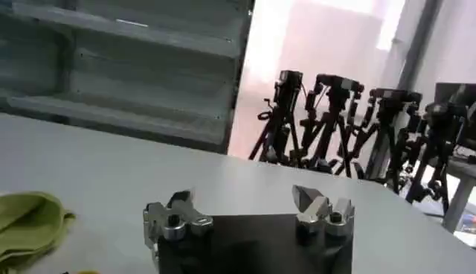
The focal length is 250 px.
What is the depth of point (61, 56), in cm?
126.9
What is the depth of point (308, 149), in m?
1.214
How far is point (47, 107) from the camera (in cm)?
102.1
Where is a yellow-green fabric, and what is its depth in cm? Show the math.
Position in the image: (35, 219)
Edge pixels: (37, 192), (37, 258)
Span in pixels = 258 - 192 = 66 px
Real span ≈ 6.3 cm
Depth = focal length × real span / span in pixels = 250 × 6.3 / 66 = 23.9 cm
